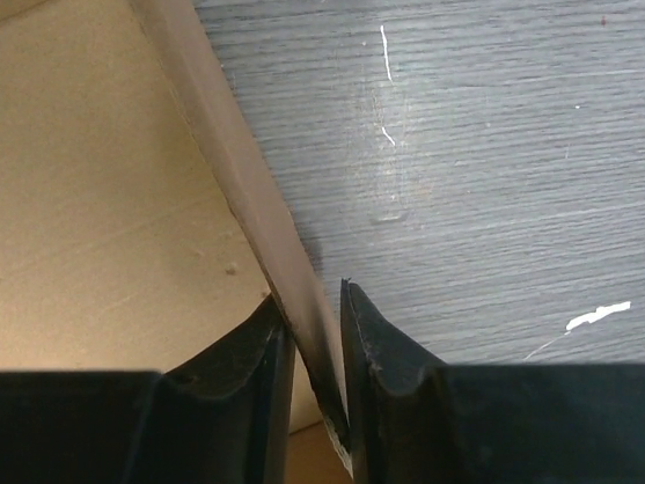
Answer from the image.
whats closer to the camera point 390,257 or point 281,29 -> Point 281,29 is the nearer one.
whats closer to the camera point 168,182 or point 621,213 -> Point 168,182 is the nearer one.
How far is point 343,241 from where the picture was taken in meters? -> That's 0.167 metres.
What's the z-distance of point 165,244 from the camera in meters? -> Estimated at 0.156 metres.
How far is point 540,127 from where the picture was taken in meters? -> 0.164 metres, roughly.
